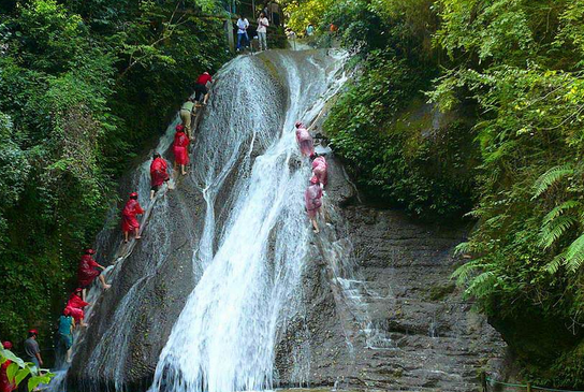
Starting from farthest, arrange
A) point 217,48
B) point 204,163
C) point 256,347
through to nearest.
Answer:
1. point 217,48
2. point 204,163
3. point 256,347

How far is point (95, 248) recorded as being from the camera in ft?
58.2

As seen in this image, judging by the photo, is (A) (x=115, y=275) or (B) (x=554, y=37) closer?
(B) (x=554, y=37)

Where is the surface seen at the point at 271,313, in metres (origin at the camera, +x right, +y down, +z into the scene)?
(-0.47, 2.62, 14.38)

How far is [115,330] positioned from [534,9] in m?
11.1

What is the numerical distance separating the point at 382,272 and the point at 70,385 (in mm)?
7585

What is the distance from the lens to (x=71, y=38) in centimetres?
1769

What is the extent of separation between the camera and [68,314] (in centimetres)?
1523

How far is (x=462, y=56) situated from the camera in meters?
16.0

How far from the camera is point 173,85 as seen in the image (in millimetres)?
22558

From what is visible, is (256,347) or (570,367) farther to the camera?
(256,347)

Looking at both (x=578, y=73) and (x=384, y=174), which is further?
(x=384, y=174)

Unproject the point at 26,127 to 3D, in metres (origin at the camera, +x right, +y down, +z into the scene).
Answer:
(-6.37, -1.65, 15.41)

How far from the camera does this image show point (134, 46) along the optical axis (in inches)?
774

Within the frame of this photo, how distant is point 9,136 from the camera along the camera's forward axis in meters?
13.4

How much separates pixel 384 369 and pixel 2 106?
1082 cm

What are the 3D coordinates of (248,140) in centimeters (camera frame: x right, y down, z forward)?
(-136, -175, 2020)

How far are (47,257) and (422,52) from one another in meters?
11.0

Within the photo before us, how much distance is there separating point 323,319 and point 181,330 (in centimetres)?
317

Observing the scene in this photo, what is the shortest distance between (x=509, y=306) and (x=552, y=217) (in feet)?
8.25

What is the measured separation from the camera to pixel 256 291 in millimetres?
14929

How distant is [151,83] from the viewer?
21767 millimetres

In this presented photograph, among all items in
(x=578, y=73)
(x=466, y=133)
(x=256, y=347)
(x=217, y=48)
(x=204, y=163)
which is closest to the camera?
(x=578, y=73)
